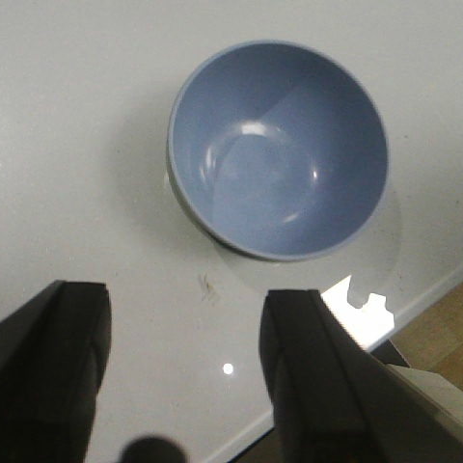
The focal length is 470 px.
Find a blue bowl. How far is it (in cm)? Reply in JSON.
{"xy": [277, 149], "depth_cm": 33.2}
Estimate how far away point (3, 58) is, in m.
0.344
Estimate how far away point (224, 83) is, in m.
0.307
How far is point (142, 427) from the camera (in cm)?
30.6
